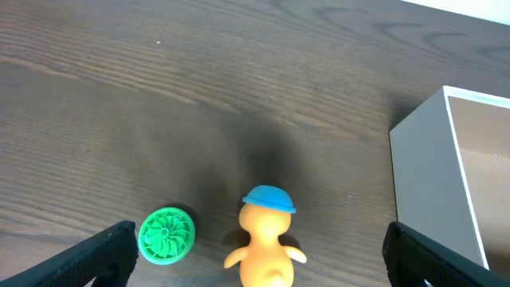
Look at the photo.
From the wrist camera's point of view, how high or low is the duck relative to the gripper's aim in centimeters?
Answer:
down 12.1 cm
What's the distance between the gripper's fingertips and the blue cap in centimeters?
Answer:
15.6 cm
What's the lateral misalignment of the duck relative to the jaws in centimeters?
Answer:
right 0.9 cm
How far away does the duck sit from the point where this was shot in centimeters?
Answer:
21.9 cm
